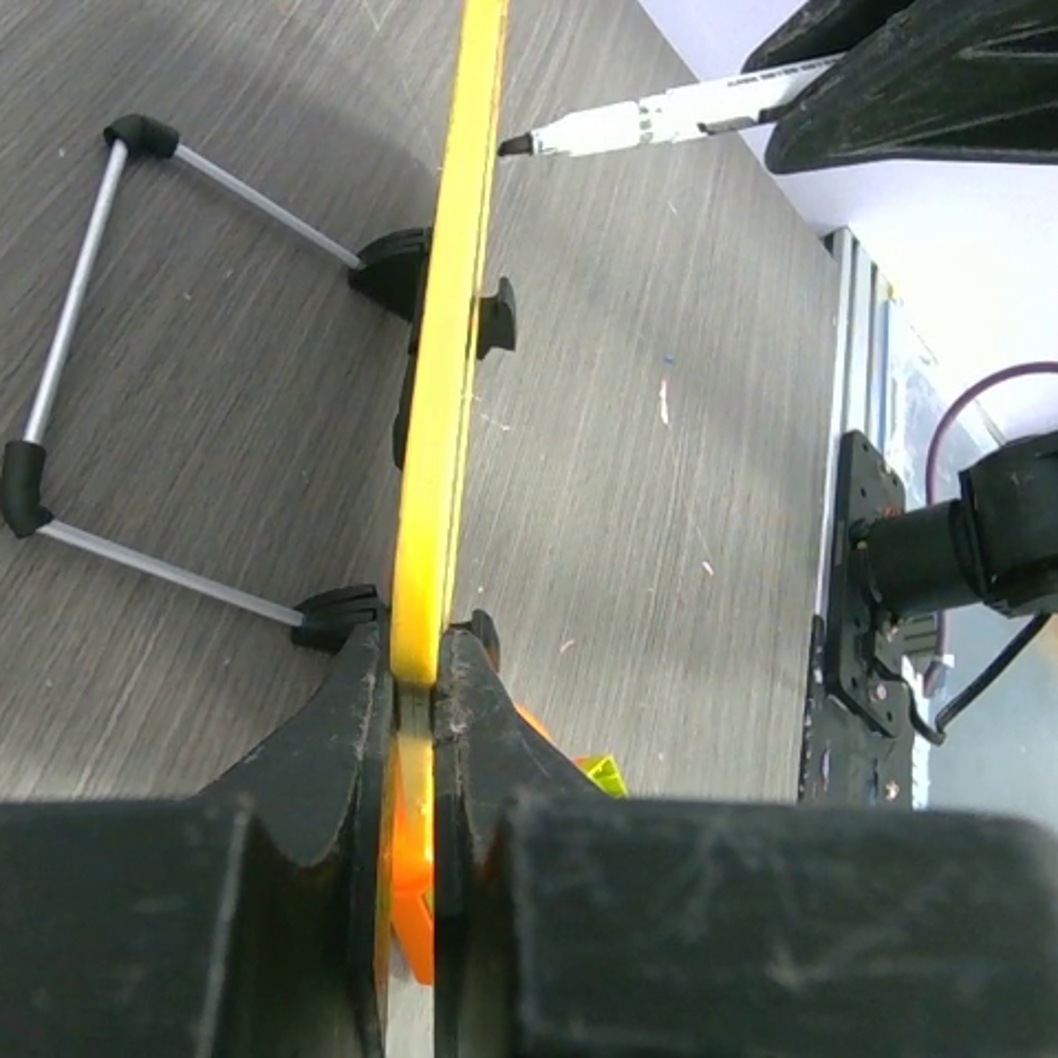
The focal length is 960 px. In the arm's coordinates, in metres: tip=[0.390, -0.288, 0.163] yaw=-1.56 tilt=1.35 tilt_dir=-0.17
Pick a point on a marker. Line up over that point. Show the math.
Marker: pixel (695, 111)
Spot straight below the gripper: (79, 771)
Offset right in the image ≈ 0.036 m
Offset up in the image ≈ 0.105 m
Image right, in the arm's axes = (cos(yaw), sin(yaw)) = (cos(-1.56), sin(-1.56)) = (0.011, -1.000)
Image up, in the arm's axes = (-sin(yaw), cos(yaw)) = (1.000, 0.011)
Move = offset right × image right + offset up × image up = 0.036 × (0.011, -1.000) + 0.105 × (1.000, 0.011) = (0.105, -0.035) m
Target = tip + move = (0.390, -0.288) + (0.105, -0.035) = (0.495, -0.323) m
Distance to move = √(0.105² + (-0.035)²) = 0.111 m
Lined up to begin with (within 0.02 m)? 0.111 ≥ 0.02, so no
